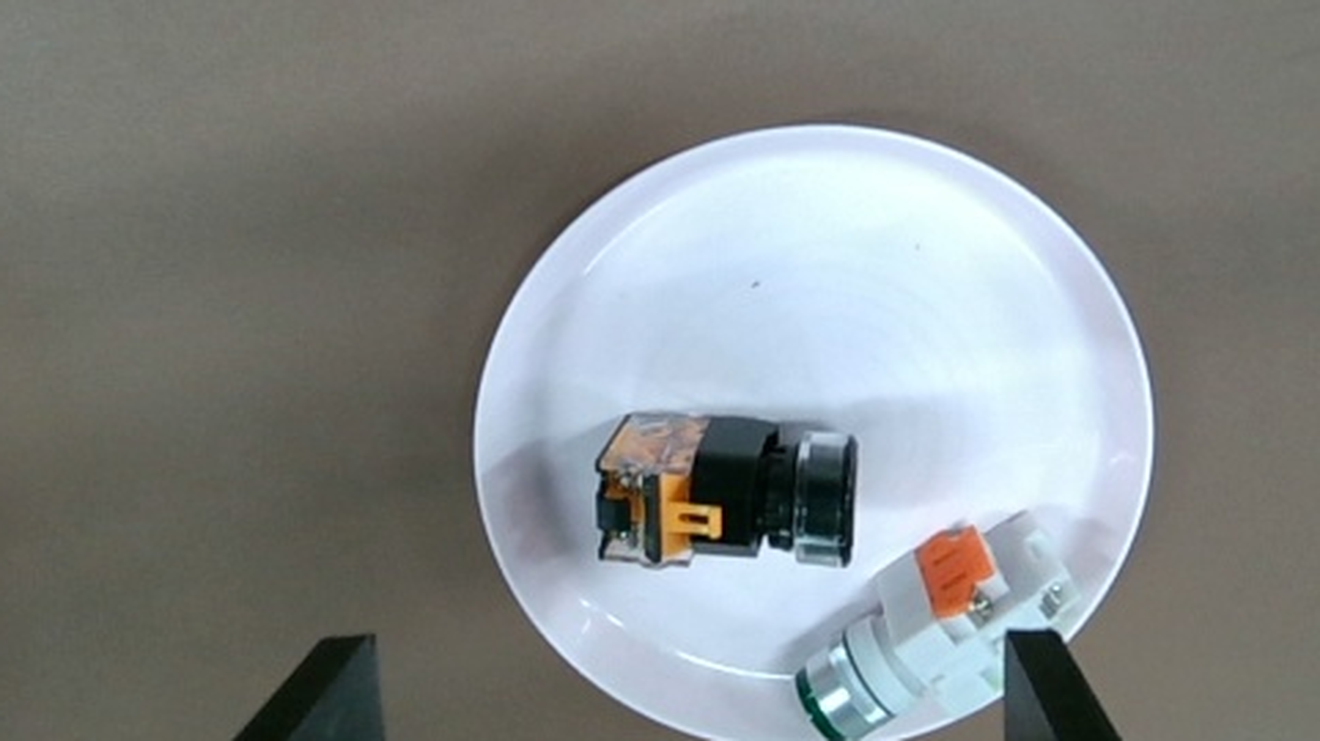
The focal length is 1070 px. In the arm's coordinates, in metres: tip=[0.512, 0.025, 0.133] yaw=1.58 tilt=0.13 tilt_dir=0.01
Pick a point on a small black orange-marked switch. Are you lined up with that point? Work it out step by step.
Small black orange-marked switch: at (720, 489)
Going straight down, the gripper lands at: (716, 361)
Error right in the picture ≈ 0.002 m
Error up in the picture ≈ -0.022 m
Picture right, in the arm's axes = (cos(yaw), sin(yaw)) = (cos(1.58), sin(1.58)) = (-0.009, 1.000)
Picture up, in the arm's axes = (-sin(yaw), cos(yaw)) = (-1.000, -0.009)
Move = error right · picture right + error up · picture up = 0.002 · (-0.009, 1.000) + (-0.022) · (-1.000, -0.009) = (0.022, 0.002) m
Goal = tip + move = (0.512, 0.025) + (0.022, 0.002) = (0.534, 0.027) m
Length of the move = √(0.022² + 0.002²) = 0.022 m
Lined up (within 0.02 m)? 0.022 ≥ 0.02, so no
